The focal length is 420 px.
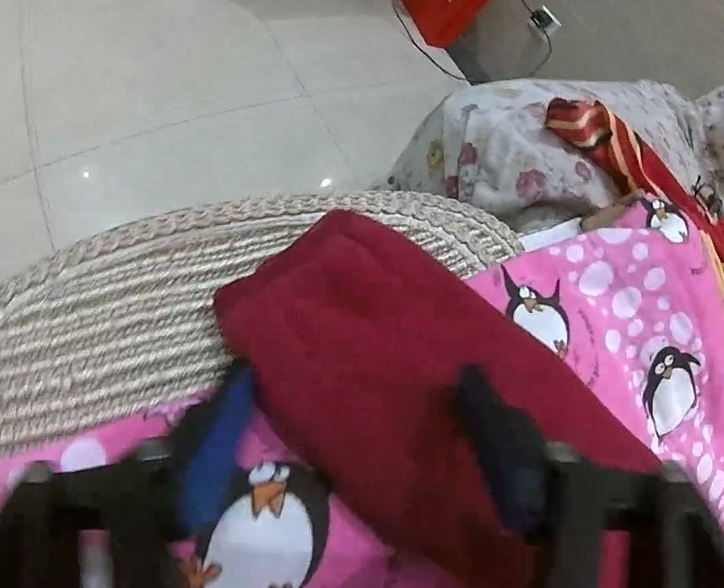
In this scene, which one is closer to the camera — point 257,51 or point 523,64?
point 257,51

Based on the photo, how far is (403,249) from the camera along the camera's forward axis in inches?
5.98

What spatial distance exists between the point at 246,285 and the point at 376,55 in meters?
1.08

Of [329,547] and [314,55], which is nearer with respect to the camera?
[329,547]

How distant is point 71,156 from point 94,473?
73.1 cm

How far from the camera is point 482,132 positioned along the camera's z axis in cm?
29.4

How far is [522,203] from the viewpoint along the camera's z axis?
269 millimetres

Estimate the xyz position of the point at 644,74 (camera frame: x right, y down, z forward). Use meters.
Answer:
(0.765, -0.565, 0.800)

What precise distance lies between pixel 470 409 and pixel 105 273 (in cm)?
12.1

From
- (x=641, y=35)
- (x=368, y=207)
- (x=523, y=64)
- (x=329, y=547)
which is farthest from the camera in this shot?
(x=523, y=64)

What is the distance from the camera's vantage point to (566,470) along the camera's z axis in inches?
2.73

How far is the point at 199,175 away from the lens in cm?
67.7

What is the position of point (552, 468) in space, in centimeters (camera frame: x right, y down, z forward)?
(3.8, 3.6, 7.2)

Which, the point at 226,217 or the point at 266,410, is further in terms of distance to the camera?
the point at 226,217

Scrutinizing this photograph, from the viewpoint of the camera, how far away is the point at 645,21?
722mm

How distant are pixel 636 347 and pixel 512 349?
0.12 m

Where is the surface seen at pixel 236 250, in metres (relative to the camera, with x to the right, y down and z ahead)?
(-0.044, -0.015, 0.142)

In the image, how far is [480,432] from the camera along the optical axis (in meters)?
0.09

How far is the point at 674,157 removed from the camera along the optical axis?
1.552ft

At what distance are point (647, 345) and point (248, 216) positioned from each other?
0.22m

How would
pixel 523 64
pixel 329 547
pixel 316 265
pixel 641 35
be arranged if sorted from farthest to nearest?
pixel 523 64 → pixel 641 35 → pixel 316 265 → pixel 329 547

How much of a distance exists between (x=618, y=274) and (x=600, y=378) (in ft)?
0.21

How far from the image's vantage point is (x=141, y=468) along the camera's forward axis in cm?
7.0
